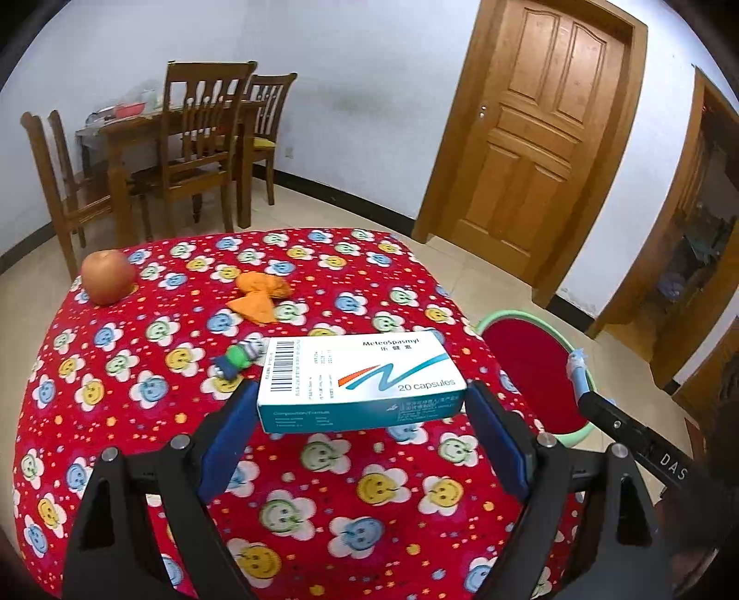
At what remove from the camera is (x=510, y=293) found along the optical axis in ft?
5.131

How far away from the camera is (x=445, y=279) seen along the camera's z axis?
1.524 metres

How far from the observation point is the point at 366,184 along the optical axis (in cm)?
177.1

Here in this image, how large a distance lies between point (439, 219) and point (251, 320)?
176.0 centimetres

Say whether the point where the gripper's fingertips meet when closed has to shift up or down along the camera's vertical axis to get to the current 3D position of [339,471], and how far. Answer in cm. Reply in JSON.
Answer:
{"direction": "down", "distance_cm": 8.7}

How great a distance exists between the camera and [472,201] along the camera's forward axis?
1.668 metres

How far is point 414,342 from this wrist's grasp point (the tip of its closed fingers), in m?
0.031

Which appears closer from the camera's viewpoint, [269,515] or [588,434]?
[269,515]

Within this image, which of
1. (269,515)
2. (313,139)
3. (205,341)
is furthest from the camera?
(313,139)

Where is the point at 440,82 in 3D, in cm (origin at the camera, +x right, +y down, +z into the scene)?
(41.4, -124.1, 118.4)

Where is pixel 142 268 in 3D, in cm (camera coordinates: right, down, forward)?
(-31.3, -5.2, 30.3)

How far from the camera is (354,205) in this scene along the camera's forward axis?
188.0cm

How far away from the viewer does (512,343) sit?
449mm

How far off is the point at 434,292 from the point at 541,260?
162.5 centimetres

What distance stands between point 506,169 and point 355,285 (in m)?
1.611

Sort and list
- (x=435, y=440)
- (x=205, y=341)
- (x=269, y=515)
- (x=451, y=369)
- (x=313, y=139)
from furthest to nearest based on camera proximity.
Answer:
1. (x=313, y=139)
2. (x=205, y=341)
3. (x=435, y=440)
4. (x=269, y=515)
5. (x=451, y=369)

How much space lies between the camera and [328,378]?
0.376 ft

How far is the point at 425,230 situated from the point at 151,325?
1.686 metres

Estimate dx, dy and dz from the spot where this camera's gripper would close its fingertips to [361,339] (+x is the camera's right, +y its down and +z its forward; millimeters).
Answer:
(-2, -18, 11)

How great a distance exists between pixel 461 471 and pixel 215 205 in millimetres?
2009

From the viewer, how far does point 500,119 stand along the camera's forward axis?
129.5 centimetres

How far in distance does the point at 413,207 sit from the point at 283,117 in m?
1.243

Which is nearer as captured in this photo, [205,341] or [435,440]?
[435,440]

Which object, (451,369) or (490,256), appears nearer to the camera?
(451,369)

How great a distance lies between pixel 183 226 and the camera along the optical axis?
140.3 cm

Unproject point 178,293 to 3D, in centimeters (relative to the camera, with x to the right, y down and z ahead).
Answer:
(-22.3, -1.4, 28.5)

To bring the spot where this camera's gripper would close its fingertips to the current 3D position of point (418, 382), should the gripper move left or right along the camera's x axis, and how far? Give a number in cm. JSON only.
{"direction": "right", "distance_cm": 2.2}
